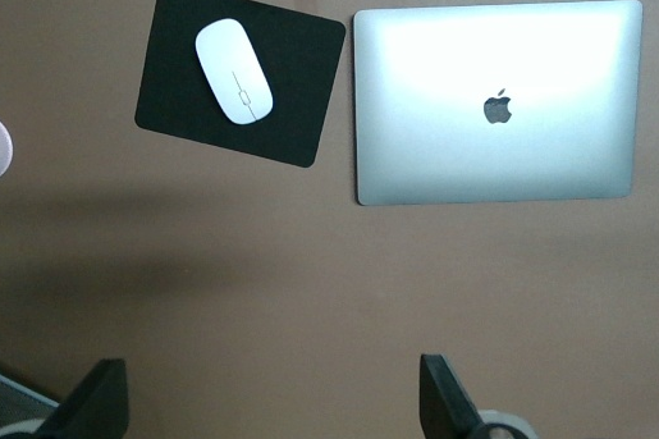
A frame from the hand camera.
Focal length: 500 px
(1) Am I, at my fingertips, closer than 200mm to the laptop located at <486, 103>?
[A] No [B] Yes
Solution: A
